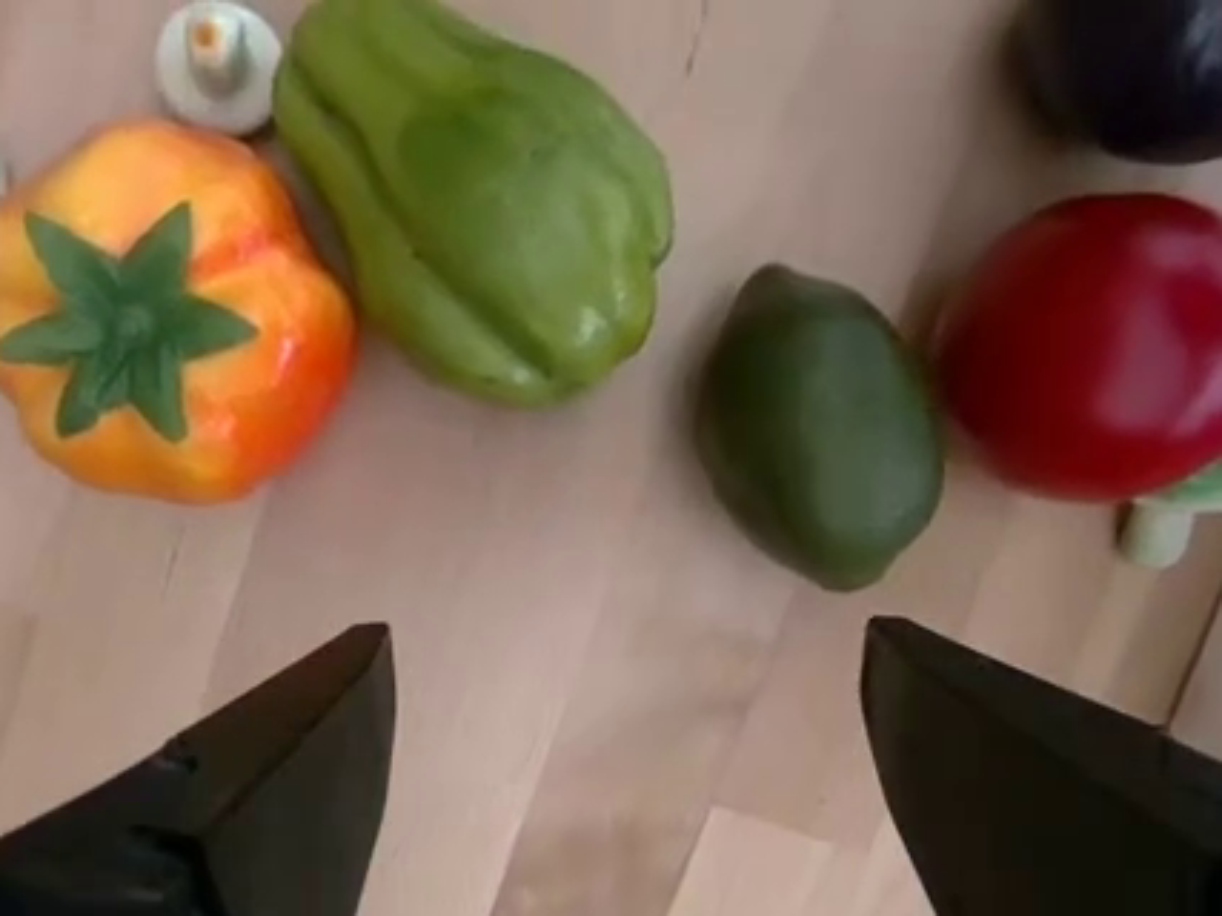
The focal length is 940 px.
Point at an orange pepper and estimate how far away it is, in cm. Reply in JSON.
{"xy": [164, 310], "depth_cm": 18.0}
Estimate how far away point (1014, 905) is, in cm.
7.8
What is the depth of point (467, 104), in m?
0.187
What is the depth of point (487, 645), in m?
0.252
